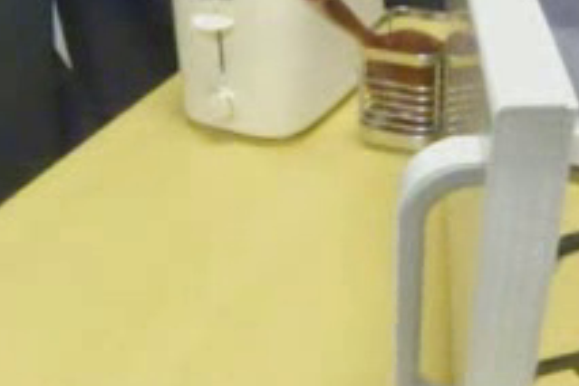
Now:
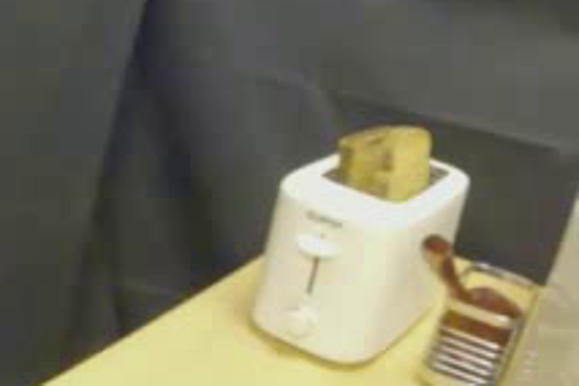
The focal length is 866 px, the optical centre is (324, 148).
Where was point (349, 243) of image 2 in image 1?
[240, 11]
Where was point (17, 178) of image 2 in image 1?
out of view
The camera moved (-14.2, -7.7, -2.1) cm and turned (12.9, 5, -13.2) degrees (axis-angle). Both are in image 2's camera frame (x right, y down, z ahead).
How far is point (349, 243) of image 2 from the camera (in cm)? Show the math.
Same point in image 1: (240, 11)
Lens distortion: too large to triangulate
Depth: about 75.4 cm
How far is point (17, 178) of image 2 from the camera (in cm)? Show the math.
Same point in image 1: out of view, so can't triangulate
Depth: about 104.5 cm
